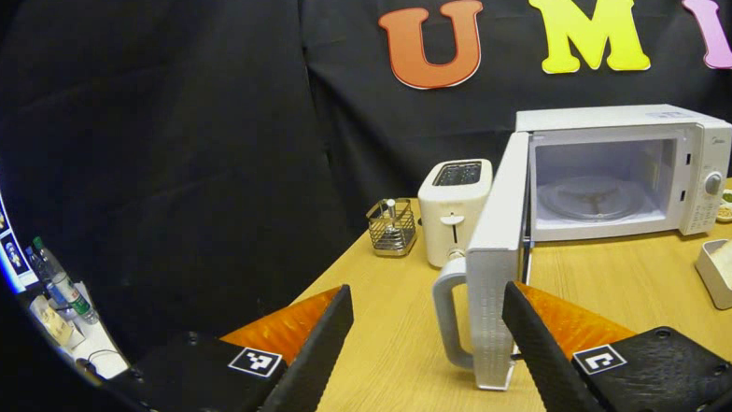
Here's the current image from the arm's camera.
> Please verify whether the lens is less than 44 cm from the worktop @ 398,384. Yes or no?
yes
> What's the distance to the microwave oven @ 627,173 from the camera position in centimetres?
Around 49.0 cm.
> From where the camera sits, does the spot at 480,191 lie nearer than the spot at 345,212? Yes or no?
yes
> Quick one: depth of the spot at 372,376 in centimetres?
That's 32.3 cm.
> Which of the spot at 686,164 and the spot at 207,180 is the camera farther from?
The spot at 207,180 is further away.
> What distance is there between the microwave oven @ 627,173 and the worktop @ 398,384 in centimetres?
About 67.7 cm.
